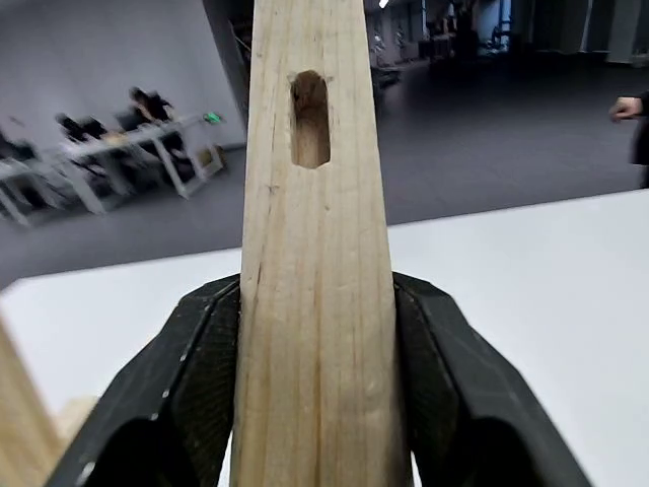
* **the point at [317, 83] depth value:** 9.6 cm
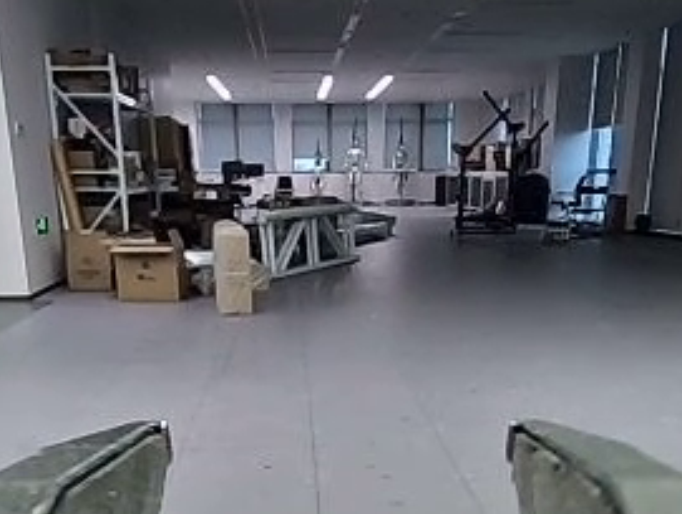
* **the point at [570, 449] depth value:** 7.8 cm
